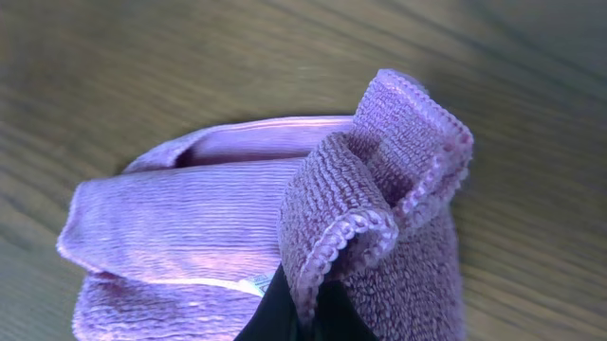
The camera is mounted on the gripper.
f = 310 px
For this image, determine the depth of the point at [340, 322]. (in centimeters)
6.0 centimeters.
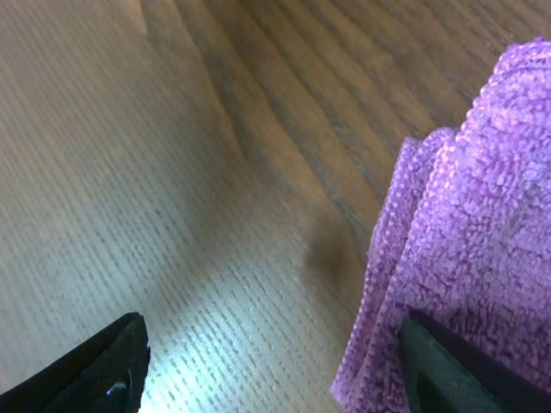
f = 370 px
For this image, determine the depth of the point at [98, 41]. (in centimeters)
18.1 centimeters.
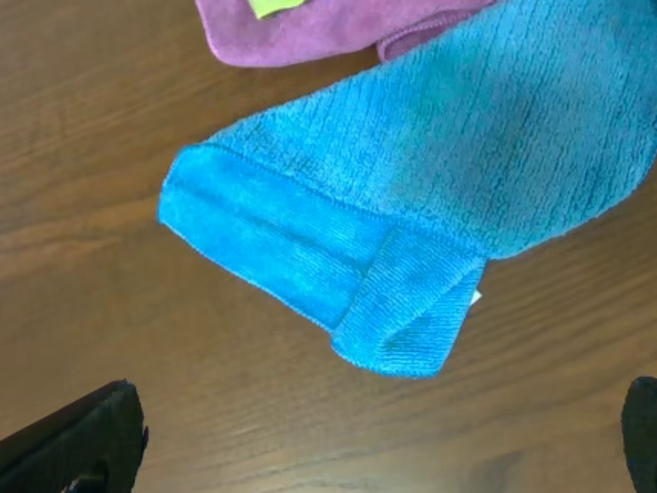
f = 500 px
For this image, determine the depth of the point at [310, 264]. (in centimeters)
27.6 centimeters.
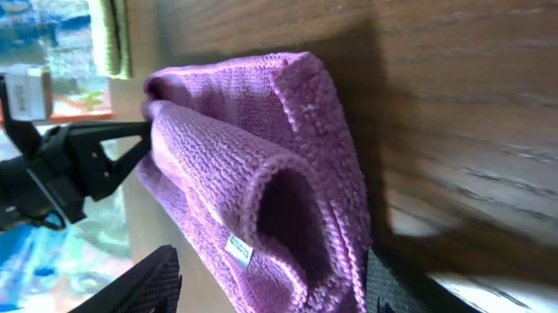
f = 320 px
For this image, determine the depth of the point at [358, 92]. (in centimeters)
9.4 centimeters.
